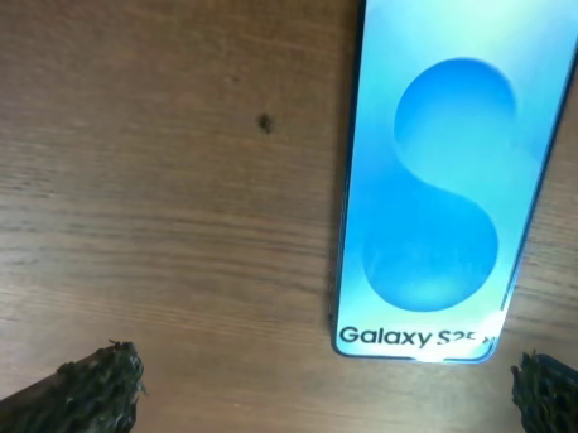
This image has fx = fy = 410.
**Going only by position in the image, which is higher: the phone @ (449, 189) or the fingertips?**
The phone @ (449, 189) is higher in the image.

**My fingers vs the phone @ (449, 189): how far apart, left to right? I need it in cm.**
I'd say 4.5 centimetres to the right.

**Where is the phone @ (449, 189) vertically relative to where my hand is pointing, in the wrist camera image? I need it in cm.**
Just 1.6 centimetres up.

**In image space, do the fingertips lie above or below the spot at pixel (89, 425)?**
In the image, the fingertips are above the spot at pixel (89, 425).

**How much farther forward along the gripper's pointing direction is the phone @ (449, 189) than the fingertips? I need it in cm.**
7.8 centimetres ahead.

